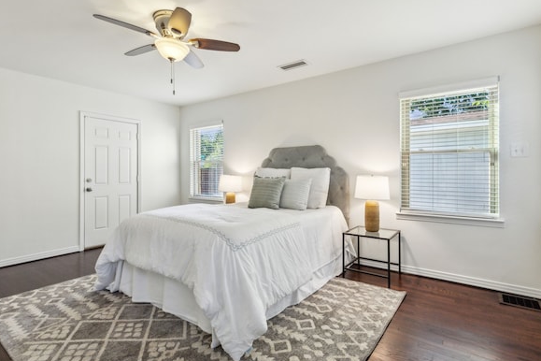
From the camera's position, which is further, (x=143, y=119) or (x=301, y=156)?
(x=143, y=119)

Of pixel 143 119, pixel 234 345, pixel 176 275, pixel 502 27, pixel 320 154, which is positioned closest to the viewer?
pixel 234 345

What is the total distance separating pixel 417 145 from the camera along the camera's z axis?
3.05m

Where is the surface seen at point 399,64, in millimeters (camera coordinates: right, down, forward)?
(1439, -1297, 3118)

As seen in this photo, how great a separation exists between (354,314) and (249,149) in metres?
2.94

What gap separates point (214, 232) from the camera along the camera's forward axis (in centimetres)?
198

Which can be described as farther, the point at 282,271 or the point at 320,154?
the point at 320,154

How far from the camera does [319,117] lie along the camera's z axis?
3.75 m

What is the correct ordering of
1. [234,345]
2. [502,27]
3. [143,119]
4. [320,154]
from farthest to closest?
[143,119]
[320,154]
[502,27]
[234,345]

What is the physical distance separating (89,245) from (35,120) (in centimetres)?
189

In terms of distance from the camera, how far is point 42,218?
3.89 m

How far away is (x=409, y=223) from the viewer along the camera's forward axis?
3.08 meters

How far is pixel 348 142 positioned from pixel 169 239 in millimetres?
2364

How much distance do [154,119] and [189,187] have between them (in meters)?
1.39

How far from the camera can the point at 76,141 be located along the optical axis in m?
4.19

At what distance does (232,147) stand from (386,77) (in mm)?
2578

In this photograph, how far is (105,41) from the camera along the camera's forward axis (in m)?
2.79

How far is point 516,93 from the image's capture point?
251cm

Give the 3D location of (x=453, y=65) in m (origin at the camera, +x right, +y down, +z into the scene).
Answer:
(1.85, -1.15, 2.80)

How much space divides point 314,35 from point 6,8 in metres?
2.50

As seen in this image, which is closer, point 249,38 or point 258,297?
point 258,297

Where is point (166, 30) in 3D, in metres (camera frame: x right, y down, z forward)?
(-0.80, -1.17, 2.22)

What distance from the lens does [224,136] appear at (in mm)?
4852
